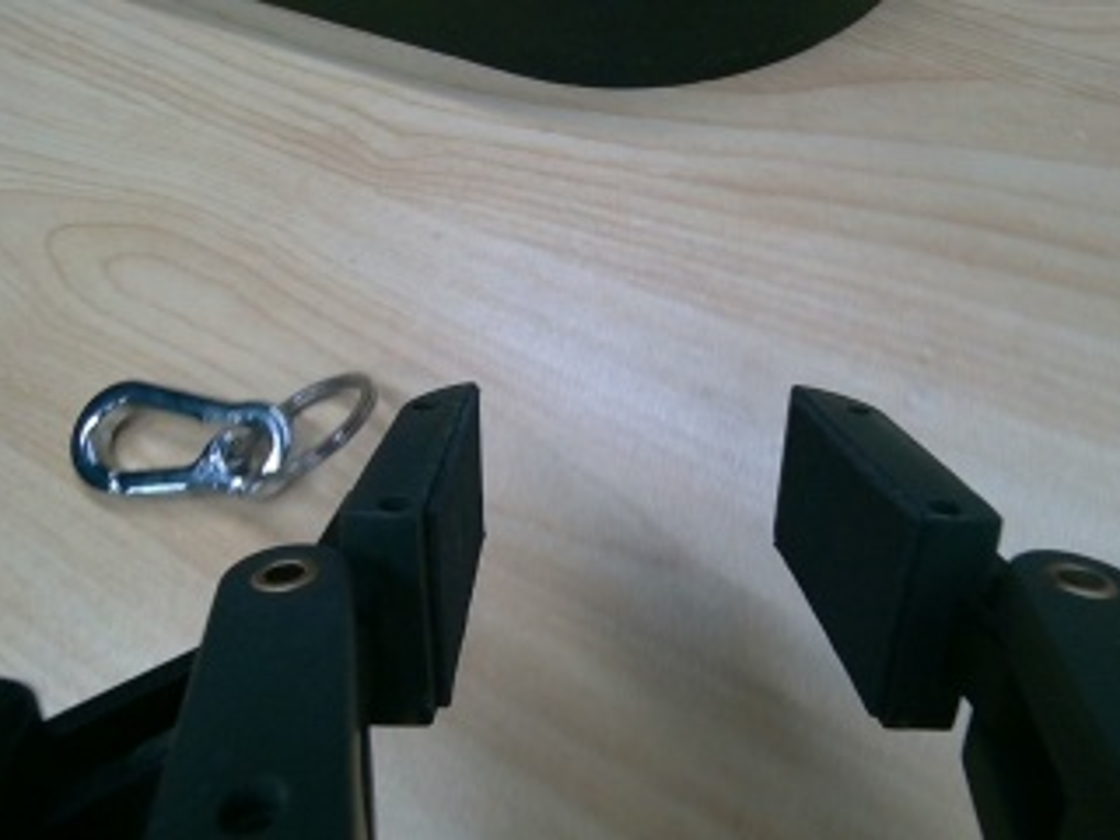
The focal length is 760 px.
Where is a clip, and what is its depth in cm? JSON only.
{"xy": [218, 435], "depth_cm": 14.2}
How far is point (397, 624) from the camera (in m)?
0.074
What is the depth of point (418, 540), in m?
0.072
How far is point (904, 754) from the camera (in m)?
0.113
